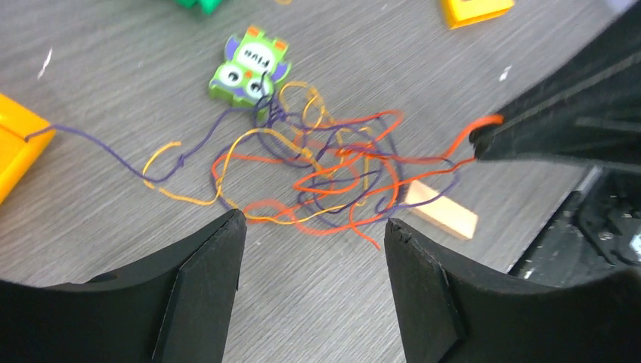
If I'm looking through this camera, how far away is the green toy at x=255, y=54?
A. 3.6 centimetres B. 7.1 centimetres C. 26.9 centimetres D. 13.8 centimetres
C
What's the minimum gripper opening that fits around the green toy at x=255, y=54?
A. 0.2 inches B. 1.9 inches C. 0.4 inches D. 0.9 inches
B
